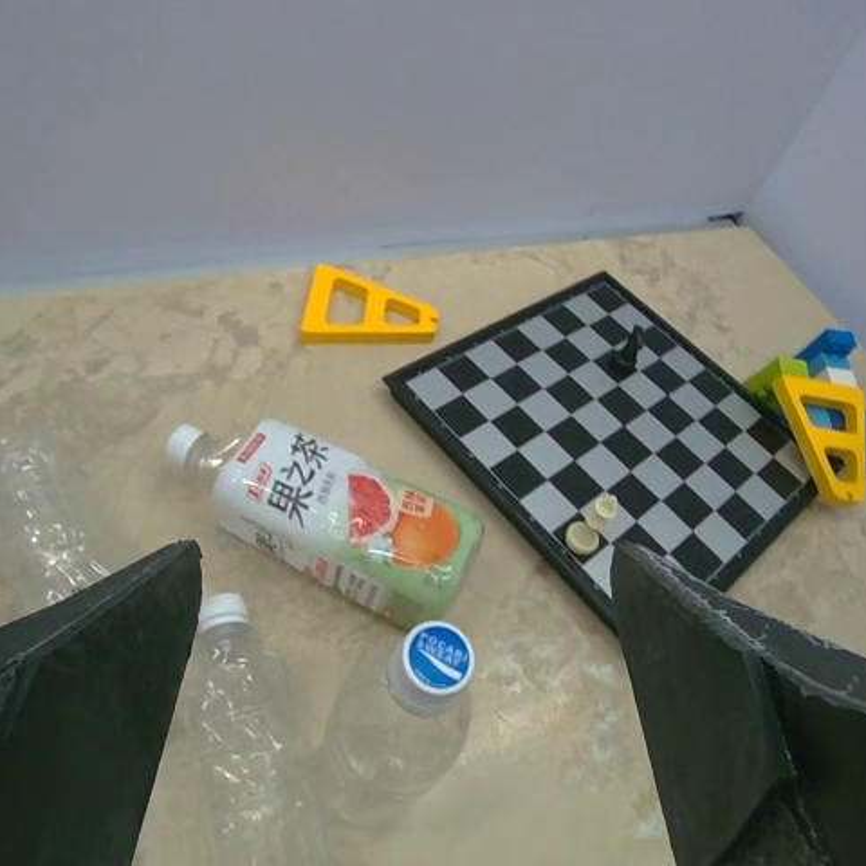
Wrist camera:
(1) What left-right shift would put the TCP in line with the white cap seen at (x=221, y=608)? I need it in cm. No need to be exact.
Solution: left by 13
(2) How far forward, along the gripper's axis, is the white cap seen at (x=221, y=608) from the tips of the jaws? I need it in cm. No need to be exact.
Solution: 14
